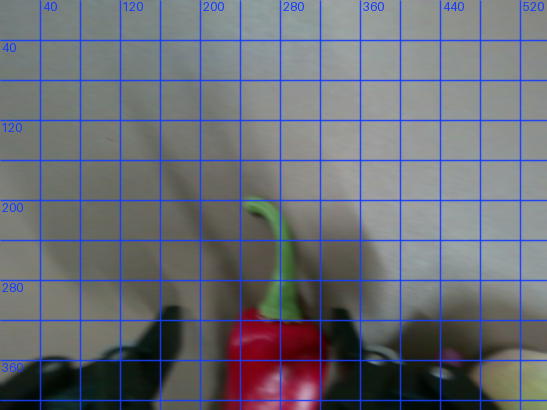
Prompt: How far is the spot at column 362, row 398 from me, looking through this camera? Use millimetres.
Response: 85 mm

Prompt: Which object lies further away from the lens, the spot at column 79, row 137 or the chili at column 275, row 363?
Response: the spot at column 79, row 137

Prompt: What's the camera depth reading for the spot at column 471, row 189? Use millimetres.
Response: 132 mm

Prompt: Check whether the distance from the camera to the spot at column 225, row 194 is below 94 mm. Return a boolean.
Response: false

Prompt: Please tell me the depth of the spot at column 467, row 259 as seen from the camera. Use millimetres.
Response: 137 mm

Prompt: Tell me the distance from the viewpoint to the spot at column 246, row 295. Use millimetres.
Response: 150 mm

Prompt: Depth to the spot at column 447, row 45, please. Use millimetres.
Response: 123 mm

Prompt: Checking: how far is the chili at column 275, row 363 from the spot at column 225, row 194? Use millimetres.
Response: 70 mm

